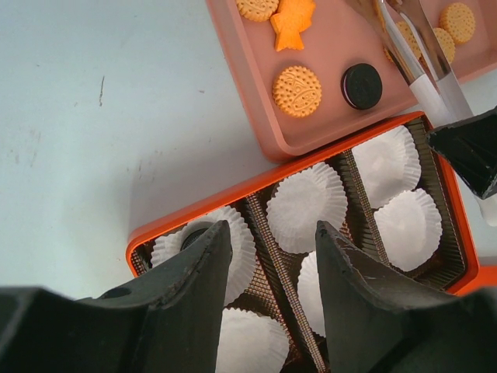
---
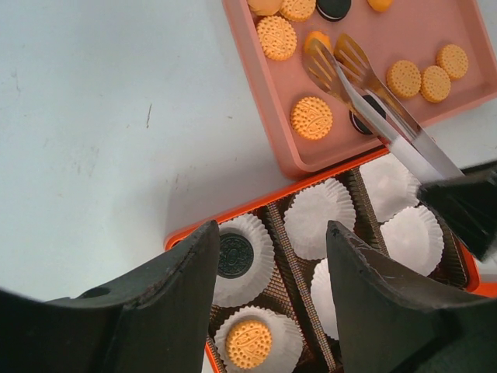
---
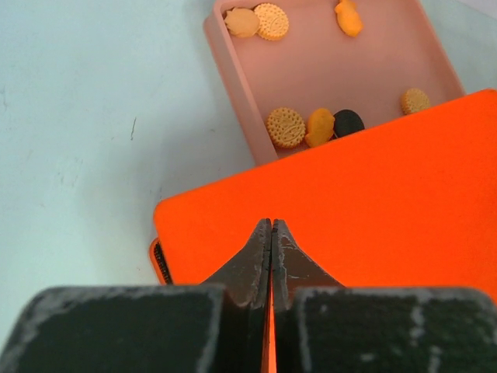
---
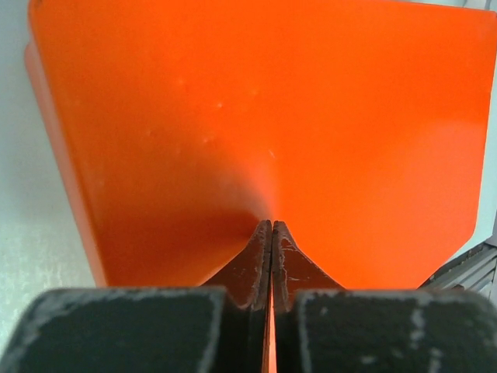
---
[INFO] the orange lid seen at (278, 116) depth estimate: 151 millimetres
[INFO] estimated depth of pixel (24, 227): 156 millimetres
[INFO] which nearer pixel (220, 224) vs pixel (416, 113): pixel (220, 224)
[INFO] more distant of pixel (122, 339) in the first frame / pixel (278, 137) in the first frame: pixel (278, 137) in the first frame
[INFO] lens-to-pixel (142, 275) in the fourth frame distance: 129 millimetres
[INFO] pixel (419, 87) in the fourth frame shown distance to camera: 206 millimetres
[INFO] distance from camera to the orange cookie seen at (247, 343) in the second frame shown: 342 millimetres
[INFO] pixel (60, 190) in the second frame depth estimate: 324 millimetres
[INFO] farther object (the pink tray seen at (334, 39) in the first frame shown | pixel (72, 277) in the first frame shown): the pink tray seen at (334, 39) in the first frame shown
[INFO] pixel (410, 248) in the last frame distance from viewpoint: 229 millimetres
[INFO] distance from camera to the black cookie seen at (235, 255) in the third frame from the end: 344 millimetres
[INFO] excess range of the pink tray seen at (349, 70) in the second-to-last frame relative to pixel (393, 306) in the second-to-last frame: 413 millimetres
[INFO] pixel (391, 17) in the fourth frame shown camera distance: 181 millimetres
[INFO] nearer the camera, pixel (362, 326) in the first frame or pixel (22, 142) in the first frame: pixel (362, 326) in the first frame
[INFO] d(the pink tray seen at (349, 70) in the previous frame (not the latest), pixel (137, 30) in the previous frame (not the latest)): 269 millimetres
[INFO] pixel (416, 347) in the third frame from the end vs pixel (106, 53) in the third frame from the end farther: pixel (106, 53) in the third frame from the end
